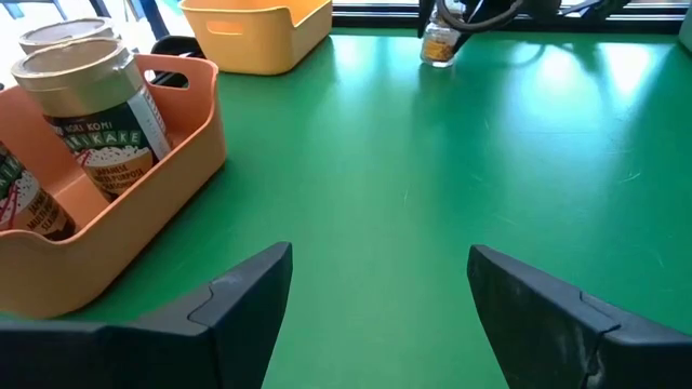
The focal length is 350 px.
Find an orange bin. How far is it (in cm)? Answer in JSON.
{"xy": [257, 34], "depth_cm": 39.1}
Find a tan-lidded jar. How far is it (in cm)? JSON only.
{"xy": [80, 76], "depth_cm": 18.3}
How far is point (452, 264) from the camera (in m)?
0.215
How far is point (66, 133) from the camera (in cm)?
20.3
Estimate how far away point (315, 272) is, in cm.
21.7
